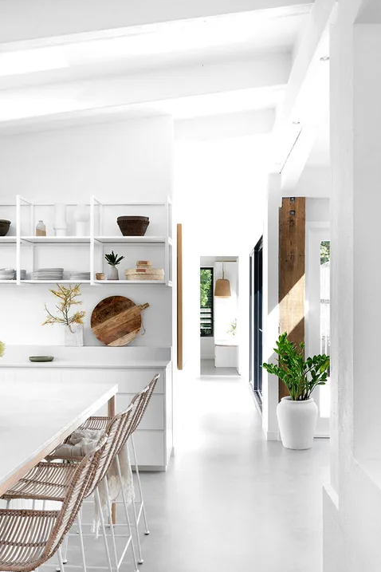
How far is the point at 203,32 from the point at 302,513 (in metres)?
3.03

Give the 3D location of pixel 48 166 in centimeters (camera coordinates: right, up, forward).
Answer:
(-124, 104, 556)

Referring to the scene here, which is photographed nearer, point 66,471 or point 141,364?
point 66,471

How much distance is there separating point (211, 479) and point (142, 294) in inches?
66.0

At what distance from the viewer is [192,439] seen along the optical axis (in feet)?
20.1

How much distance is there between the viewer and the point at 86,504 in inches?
165

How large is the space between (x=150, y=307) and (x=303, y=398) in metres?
1.63

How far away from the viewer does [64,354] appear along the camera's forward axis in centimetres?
536

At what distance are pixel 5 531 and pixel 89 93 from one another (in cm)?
338

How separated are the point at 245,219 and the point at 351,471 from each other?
23.7 feet

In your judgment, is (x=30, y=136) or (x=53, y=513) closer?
(x=53, y=513)

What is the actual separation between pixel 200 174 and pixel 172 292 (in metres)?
2.10

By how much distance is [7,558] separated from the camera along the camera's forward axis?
6.20 feet

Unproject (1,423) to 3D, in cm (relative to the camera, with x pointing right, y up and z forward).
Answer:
(-82, -60, 275)

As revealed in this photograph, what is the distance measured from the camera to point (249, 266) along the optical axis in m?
10.2

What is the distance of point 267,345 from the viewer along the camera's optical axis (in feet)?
21.0

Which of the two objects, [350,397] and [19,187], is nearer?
[350,397]

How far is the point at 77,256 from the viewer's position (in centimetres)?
552

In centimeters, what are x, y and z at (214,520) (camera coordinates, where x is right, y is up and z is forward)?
(15, -143, 384)

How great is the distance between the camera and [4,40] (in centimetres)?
329

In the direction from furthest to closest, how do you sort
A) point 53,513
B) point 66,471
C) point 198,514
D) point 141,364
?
point 141,364, point 198,514, point 66,471, point 53,513

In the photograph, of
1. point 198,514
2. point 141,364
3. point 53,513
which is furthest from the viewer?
point 141,364

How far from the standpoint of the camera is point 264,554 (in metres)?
3.33
